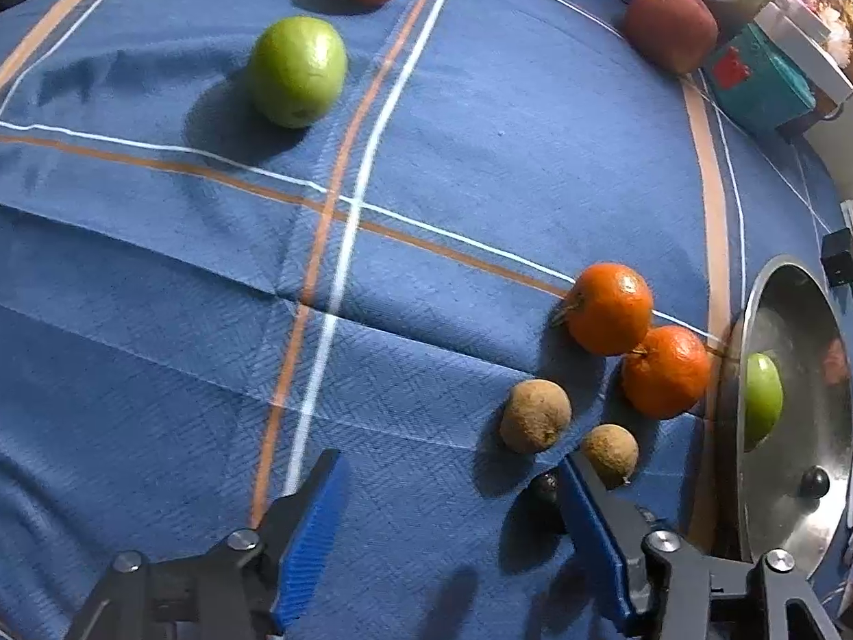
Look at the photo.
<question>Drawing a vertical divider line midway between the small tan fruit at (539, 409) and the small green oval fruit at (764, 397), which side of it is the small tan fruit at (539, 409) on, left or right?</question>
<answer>Left</answer>
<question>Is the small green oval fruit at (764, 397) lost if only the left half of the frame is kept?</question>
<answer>Yes</answer>
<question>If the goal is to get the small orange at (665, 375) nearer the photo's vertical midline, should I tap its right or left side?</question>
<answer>Right</answer>
